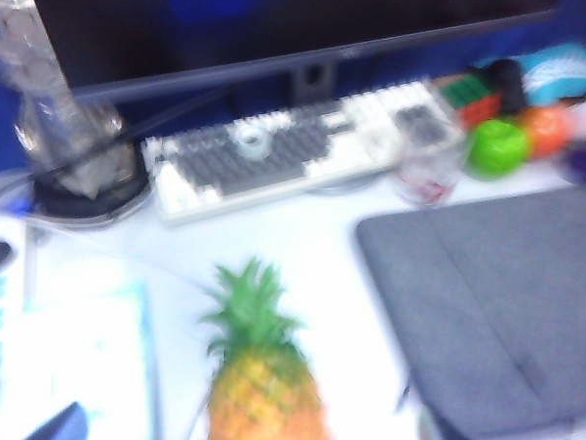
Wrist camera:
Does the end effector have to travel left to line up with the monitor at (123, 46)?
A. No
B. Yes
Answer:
B.
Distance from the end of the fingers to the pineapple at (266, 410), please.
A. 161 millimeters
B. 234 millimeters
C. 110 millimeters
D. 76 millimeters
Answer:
B.
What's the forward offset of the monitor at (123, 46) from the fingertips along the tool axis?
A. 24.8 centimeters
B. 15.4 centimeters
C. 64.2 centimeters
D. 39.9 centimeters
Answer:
D.
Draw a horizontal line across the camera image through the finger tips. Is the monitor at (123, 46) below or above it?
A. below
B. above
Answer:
B.
